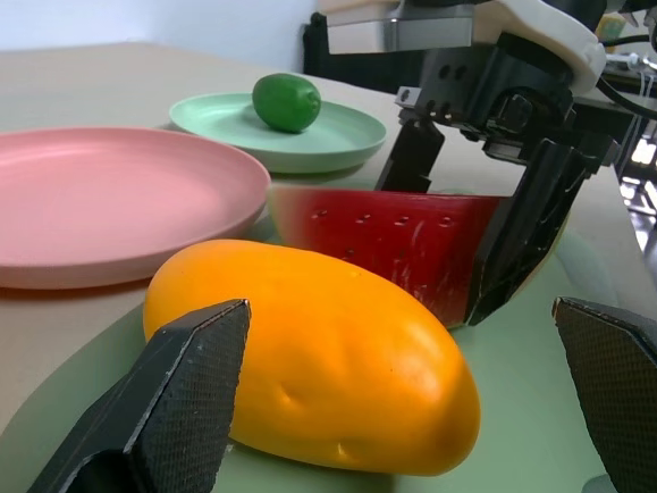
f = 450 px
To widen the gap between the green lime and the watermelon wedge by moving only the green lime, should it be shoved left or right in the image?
left
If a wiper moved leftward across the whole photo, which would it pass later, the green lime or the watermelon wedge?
the green lime
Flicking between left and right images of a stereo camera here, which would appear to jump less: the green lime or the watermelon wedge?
the green lime
